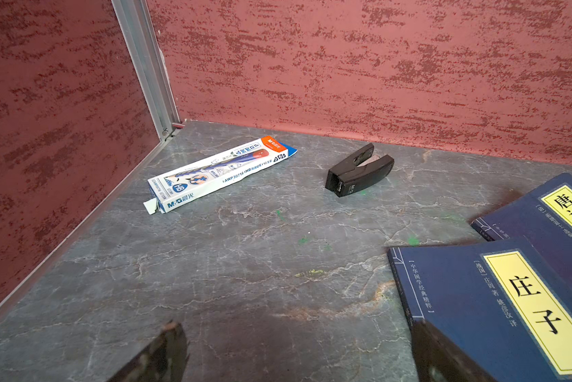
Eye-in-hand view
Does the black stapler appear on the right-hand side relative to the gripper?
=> Yes
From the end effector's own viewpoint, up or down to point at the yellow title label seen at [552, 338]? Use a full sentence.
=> Seen from the hand camera, aiming at the yellow title label seen at [552, 338] calls for a shift down.
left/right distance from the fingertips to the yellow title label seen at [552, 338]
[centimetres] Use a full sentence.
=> To line the gripper up with the yellow title label seen at [552, 338], it needs to move 19.1 cm to the right.
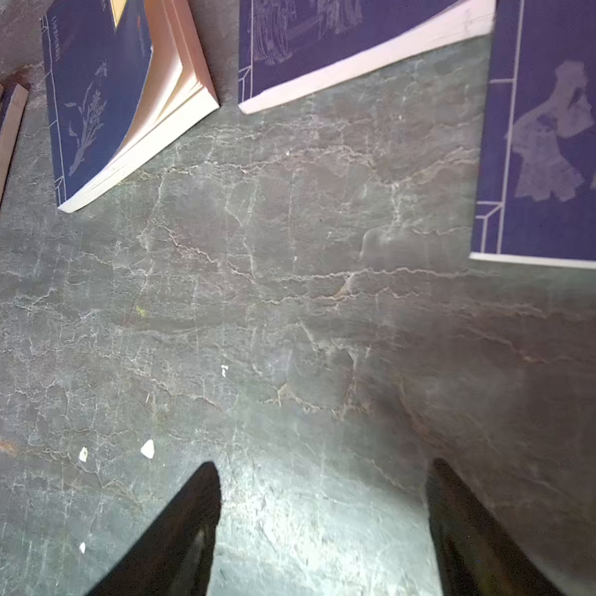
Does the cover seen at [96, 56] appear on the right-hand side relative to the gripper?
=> No
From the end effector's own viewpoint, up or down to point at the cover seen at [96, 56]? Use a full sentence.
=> Seen from the hand camera, aiming at the cover seen at [96, 56] calls for a shift up.
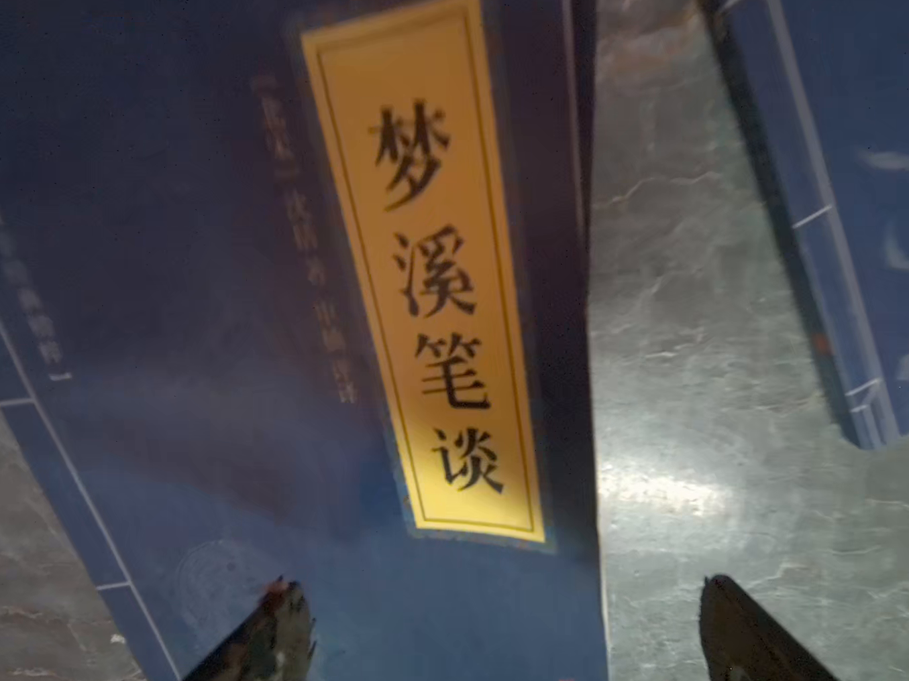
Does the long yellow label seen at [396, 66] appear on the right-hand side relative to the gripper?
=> No
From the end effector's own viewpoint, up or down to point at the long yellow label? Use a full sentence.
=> Seen from the hand camera, aiming at the long yellow label calls for a shift up.
